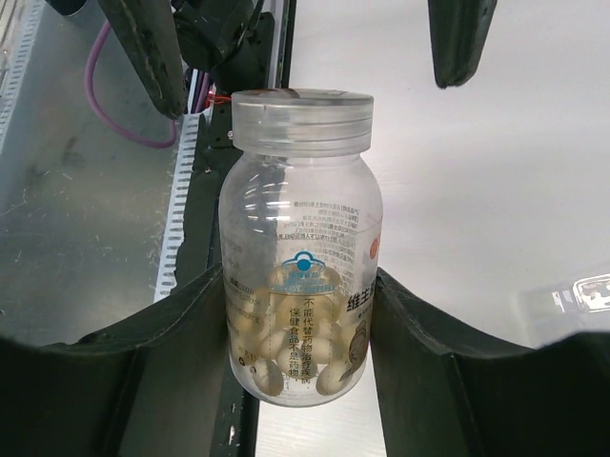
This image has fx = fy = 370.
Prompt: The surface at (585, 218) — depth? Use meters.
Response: 0.336 m or so.

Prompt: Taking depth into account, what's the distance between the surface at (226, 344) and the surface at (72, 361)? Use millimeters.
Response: It comes to 86 mm.

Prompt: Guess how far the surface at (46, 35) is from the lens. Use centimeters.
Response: It's about 64.4 cm away.

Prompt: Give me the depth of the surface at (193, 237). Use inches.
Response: 17.5 in from the camera.

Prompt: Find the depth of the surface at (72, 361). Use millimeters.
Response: Approximately 49 mm.

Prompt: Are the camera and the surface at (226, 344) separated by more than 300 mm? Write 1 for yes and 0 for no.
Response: 0

